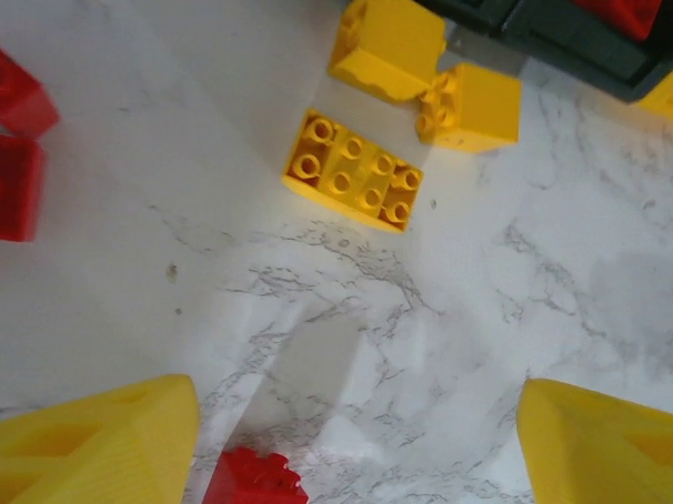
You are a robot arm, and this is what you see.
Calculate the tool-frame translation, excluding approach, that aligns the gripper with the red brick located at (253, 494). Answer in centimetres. left by 4.0, down by 8.4
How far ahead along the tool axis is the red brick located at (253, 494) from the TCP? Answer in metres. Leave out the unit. 0.031
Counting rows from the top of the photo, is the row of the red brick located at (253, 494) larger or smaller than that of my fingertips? larger
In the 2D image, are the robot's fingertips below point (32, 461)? no
